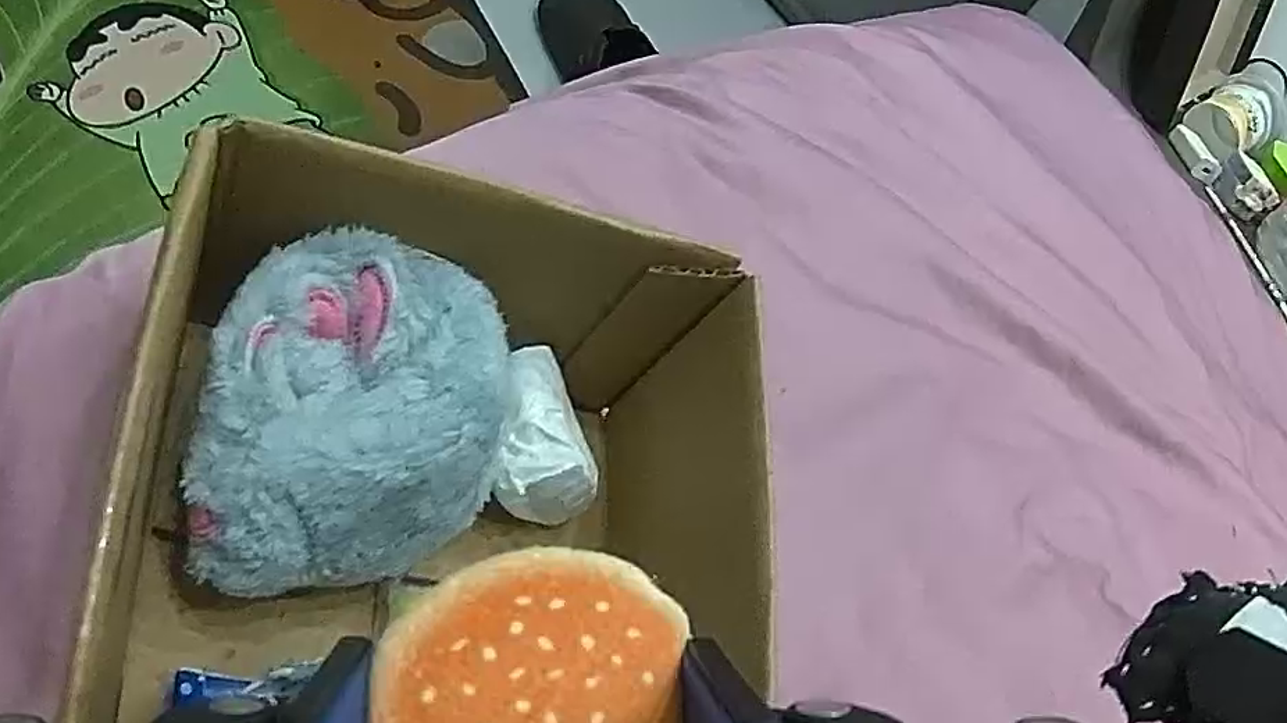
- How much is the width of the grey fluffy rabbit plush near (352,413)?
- 0.074 m
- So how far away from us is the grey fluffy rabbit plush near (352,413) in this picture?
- 0.244 m
